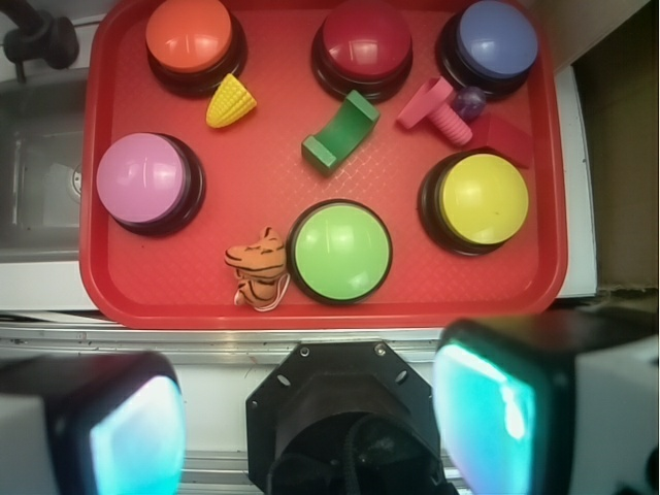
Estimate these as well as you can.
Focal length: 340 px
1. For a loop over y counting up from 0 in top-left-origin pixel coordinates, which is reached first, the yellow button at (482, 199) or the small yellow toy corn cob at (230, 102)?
the small yellow toy corn cob
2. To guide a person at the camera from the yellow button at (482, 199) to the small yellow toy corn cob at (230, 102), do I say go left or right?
left
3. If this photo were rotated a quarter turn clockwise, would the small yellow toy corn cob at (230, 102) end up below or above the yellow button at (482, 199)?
above
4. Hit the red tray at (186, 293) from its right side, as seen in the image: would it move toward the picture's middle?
no
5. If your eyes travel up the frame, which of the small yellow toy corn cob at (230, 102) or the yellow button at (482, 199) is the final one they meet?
the small yellow toy corn cob
